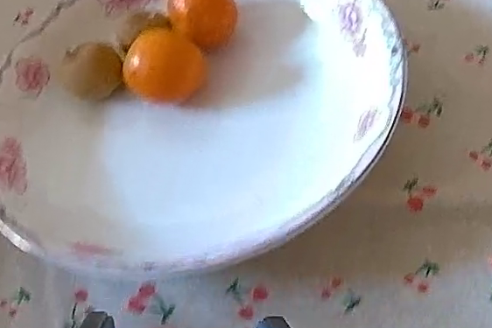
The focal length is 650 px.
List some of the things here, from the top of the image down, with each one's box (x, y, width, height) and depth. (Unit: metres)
1. brown round fruit: [115, 11, 56, 42]; 0.302 m
2. orange fruit: [123, 28, 84, 75]; 0.278 m
3. brown round fruit: [57, 42, 66, 59]; 0.293 m

